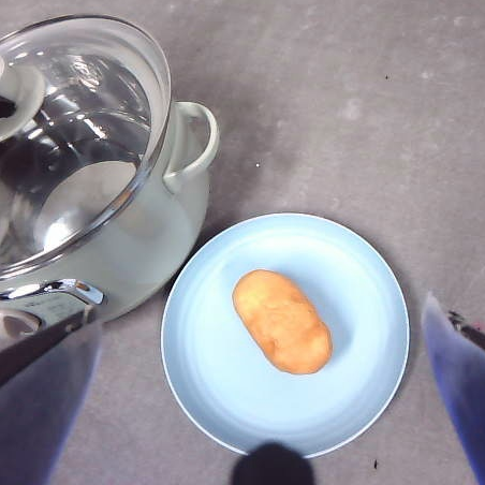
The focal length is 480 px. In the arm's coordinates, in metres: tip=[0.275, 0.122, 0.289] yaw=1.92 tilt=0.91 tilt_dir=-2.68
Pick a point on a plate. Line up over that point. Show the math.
Plate: at (246, 403)
Where the gripper would land: (309, 442)
Offset right in the image ≈ -0.049 m
Offset up in the image ≈ 0.029 m
Image right, in the arm's axes = (cos(yaw), sin(yaw)) = (cos(1.92), sin(1.92)) = (-0.342, 0.940)
Image up, in the arm's axes = (-sin(yaw), cos(yaw)) = (-0.940, -0.342)
Move = offset right × image right + offset up × image up = -0.049 × (-0.342, 0.940) + 0.029 × (-0.940, -0.342) = (-0.011, -0.056) m
Goal = tip + move = (0.275, 0.122) + (-0.011, -0.056) = (0.264, 0.066) m
Distance to move = √((-0.011)² + (-0.056)²) = 0.057 m
Lined up to begin with (within 0.02 m)? 0.057 ≥ 0.02, so no
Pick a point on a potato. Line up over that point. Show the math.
Potato: at (281, 319)
Where the gripper would land: (309, 442)
Offset right in the image ≈ -0.015 m
Offset up in the image ≈ 0.077 m
Image right, in the arm's axes = (cos(yaw), sin(yaw)) = (cos(1.92), sin(1.92)) = (-0.342, 0.940)
Image up, in the arm's axes = (-sin(yaw), cos(yaw)) = (-0.940, -0.342)
Move = offset right × image right + offset up × image up = -0.015 × (-0.342, 0.940) + 0.077 × (-0.940, -0.342) = (-0.067, -0.040) m
Goal = tip + move = (0.275, 0.122) + (-0.067, -0.040) = (0.208, 0.082) m
Distance to move = √((-0.067)² + (-0.040)²) = 0.078 m
Lined up to begin with (within 0.02 m)? 0.078 ≥ 0.02, so no
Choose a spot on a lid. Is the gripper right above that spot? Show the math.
Lid: at (14, 189)
Where the gripper would land: (309, 442)
Offset right in the image ≈ -0.275 m
Offset up in the image ≈ 0.221 m
Image right, in the arm's axes = (cos(yaw), sin(yaw)) = (cos(1.92), sin(1.92)) = (-0.342, 0.940)
Image up, in the arm's axes = (-sin(yaw), cos(yaw)) = (-0.940, -0.342)
Move = offset right × image right + offset up × image up = -0.275 × (-0.342, 0.940) + 0.221 × (-0.940, -0.342) = (-0.114, -0.334) m
Goal = tip + move = (0.275, 0.122) + (-0.114, -0.334) = (0.161, -0.212) m
Distance to move = √((-0.114)² + (-0.334)²) = 0.353 m
Lined up (within 0.02 m)? 0.353 ≥ 0.02, so no
